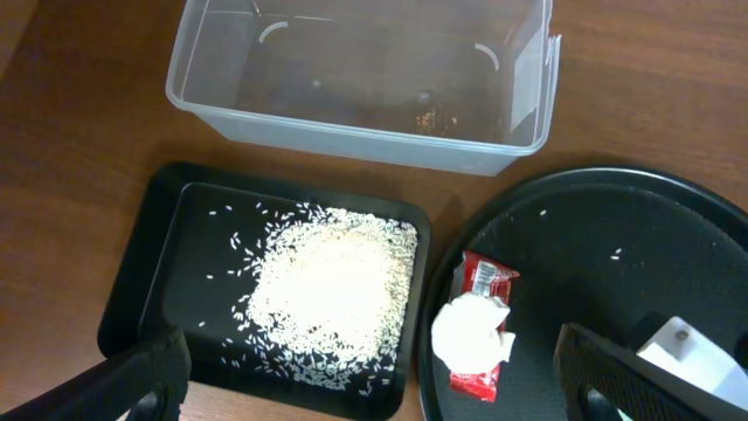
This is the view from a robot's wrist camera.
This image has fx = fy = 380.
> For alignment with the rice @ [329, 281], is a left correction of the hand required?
Yes.
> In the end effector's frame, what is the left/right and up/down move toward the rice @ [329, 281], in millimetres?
Left by 44 millimetres / down by 151 millimetres.
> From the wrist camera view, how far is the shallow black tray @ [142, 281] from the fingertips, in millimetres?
350 millimetres.
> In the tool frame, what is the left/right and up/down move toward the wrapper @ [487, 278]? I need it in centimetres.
Right by 9.8 centimetres / down by 12.5 centimetres.
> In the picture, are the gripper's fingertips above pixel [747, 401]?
Yes.
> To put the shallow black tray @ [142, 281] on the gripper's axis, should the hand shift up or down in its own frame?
Down.
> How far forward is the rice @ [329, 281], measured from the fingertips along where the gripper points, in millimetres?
230 millimetres.
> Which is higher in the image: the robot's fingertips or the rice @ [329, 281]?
The rice @ [329, 281].
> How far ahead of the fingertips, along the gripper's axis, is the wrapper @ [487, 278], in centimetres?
19.8 centimetres.
